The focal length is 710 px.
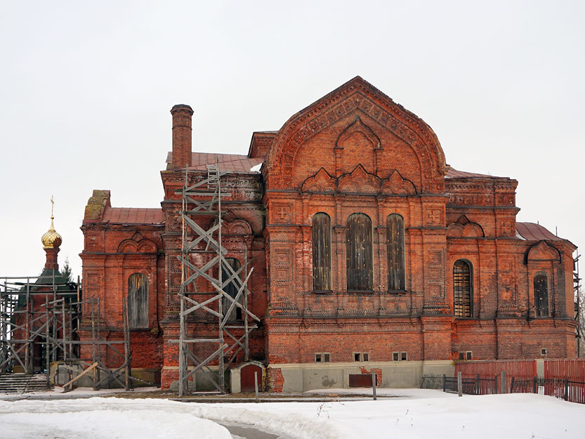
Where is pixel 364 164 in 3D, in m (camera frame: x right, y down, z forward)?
(3.20, -2.46, 31.66)

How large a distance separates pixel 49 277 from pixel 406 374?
20773mm

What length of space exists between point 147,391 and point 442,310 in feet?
43.7

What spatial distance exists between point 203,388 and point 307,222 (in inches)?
330

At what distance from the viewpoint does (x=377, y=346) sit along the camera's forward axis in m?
30.5

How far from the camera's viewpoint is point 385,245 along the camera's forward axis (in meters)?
31.2

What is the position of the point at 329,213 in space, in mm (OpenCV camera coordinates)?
(1583, -244, 30972)

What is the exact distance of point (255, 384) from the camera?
27.5m

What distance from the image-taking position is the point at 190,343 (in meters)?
31.0

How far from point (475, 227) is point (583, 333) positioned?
42.2m

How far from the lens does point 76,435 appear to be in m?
17.7

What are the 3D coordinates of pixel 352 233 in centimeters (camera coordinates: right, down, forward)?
(264, 61, 3122)

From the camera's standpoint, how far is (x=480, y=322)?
33.2 metres

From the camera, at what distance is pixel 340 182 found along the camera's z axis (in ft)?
102

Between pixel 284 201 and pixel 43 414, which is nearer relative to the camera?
pixel 43 414

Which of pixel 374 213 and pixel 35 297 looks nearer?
pixel 374 213

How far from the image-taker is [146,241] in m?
35.4

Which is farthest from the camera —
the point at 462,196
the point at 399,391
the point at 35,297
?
the point at 35,297

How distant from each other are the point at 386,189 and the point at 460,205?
15.2 ft

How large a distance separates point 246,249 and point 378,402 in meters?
12.1

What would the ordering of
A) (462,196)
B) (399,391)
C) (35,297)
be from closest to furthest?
(399,391) < (462,196) < (35,297)

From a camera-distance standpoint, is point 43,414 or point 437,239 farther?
point 437,239

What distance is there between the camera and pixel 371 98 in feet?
105
